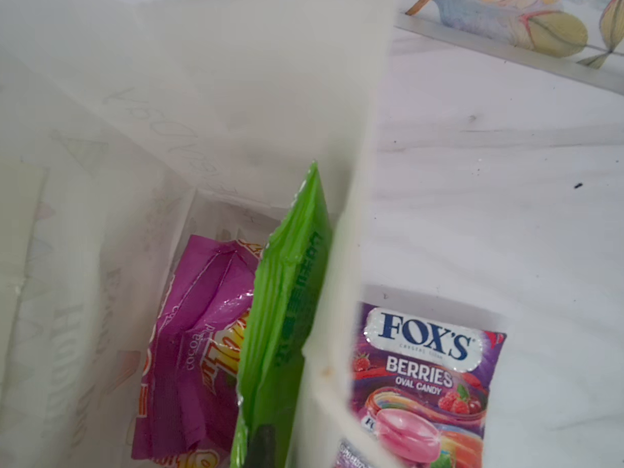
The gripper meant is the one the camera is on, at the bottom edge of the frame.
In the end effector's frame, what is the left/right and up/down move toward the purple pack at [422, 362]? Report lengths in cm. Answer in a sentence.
It's 11.6 centimeters to the right and 11.5 centimeters down.
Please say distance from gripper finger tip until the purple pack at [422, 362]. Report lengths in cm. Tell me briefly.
21.9 centimeters in a straight line.
